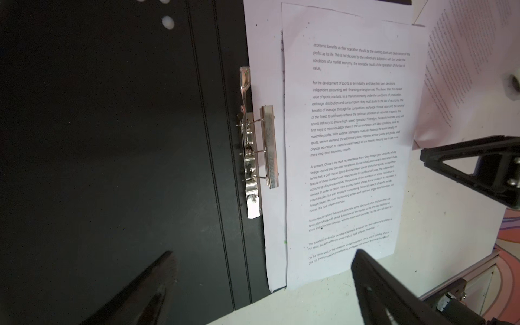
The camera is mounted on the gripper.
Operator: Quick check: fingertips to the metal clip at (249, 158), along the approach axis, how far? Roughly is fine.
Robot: Looks like 9 cm.
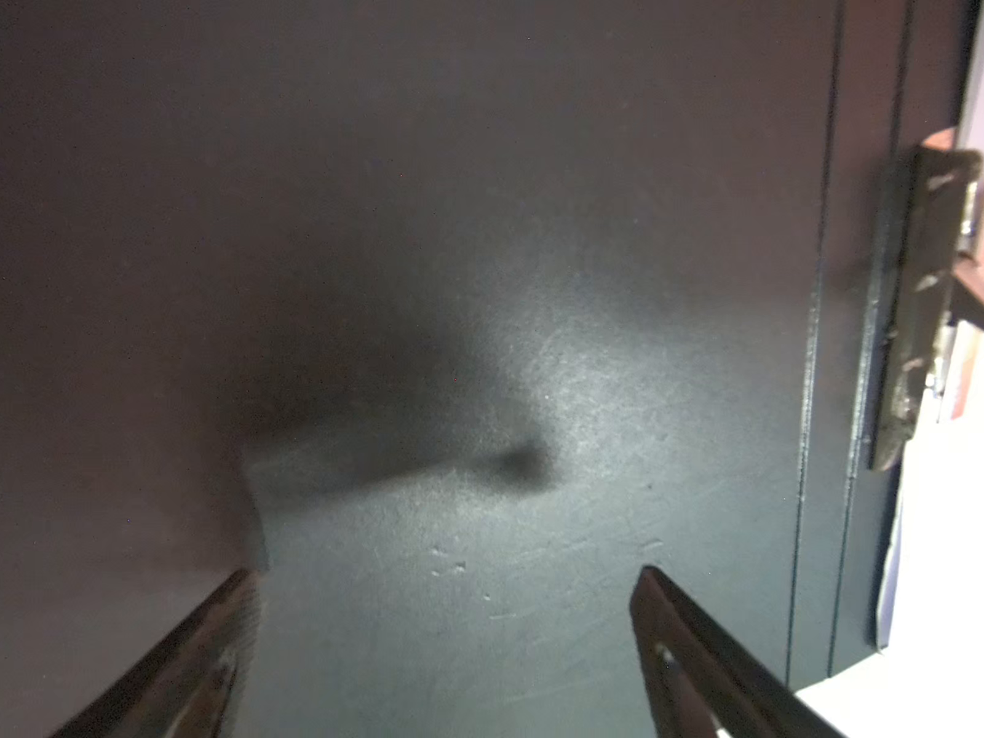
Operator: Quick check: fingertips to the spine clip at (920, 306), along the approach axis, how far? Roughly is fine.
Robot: Looks like 5 cm.
